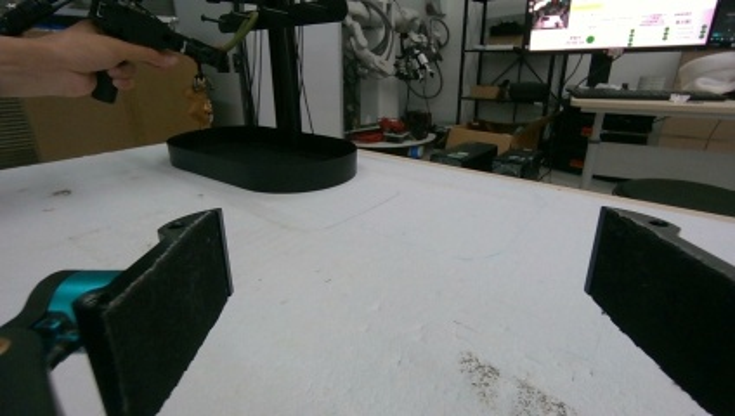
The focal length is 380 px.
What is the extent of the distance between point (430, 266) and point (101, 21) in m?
0.407

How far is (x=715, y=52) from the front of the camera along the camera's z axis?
4.265 feet

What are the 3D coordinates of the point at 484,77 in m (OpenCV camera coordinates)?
(0.985, -1.100, 3.132)

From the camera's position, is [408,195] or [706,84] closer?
[408,195]

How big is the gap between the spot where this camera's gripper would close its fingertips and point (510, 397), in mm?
101

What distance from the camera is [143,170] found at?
48.7 centimetres

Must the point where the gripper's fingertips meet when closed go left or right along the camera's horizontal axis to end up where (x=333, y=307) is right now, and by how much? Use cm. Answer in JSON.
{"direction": "left", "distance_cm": 2.8}

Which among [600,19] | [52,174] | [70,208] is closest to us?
[70,208]

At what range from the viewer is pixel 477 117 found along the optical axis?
3187 millimetres

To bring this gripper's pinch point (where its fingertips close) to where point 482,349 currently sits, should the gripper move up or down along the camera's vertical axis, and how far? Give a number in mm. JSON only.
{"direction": "down", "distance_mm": 62}

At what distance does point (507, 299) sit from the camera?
0.224m

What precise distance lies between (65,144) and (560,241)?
147.9 cm

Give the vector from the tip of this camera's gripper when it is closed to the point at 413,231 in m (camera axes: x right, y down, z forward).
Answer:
(0.029, 0.010, 0.198)

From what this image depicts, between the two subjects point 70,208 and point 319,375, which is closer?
point 319,375

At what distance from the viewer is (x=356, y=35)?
2.498m

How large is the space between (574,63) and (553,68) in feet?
0.701

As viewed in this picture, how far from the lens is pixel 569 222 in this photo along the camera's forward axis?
1.055ft

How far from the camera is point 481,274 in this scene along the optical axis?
24.8 centimetres

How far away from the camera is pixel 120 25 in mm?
386

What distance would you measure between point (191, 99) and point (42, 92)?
0.146m

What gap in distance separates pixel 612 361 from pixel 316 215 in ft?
0.793

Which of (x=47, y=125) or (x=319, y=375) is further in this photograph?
(x=47, y=125)

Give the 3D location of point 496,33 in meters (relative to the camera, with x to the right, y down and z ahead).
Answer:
(0.977, -1.316, 2.812)

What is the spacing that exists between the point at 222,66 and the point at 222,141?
0.513ft

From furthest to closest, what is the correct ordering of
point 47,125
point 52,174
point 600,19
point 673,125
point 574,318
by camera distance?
point 673,125
point 600,19
point 47,125
point 52,174
point 574,318

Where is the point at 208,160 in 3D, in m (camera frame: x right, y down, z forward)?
(-0.184, -0.056, 0.437)

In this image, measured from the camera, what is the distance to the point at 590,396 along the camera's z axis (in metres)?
0.159
